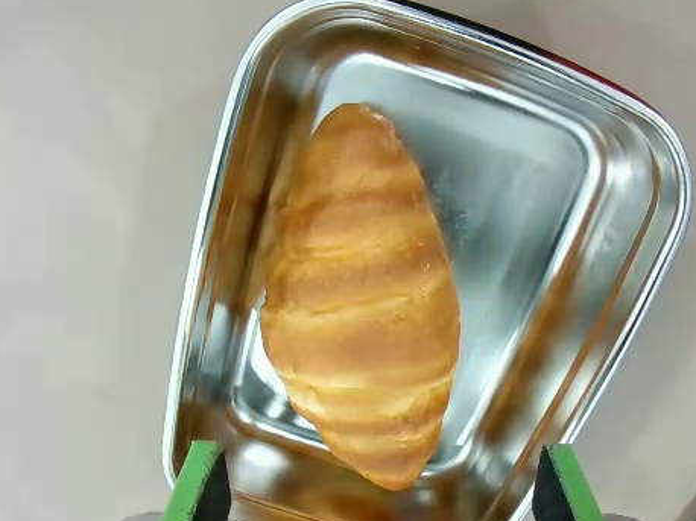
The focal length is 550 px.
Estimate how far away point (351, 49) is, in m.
0.170
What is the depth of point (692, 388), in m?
0.220
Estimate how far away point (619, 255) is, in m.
0.163
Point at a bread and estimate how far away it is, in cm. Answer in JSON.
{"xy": [360, 359], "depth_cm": 16.8}
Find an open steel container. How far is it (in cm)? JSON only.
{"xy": [611, 211], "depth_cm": 17.3}
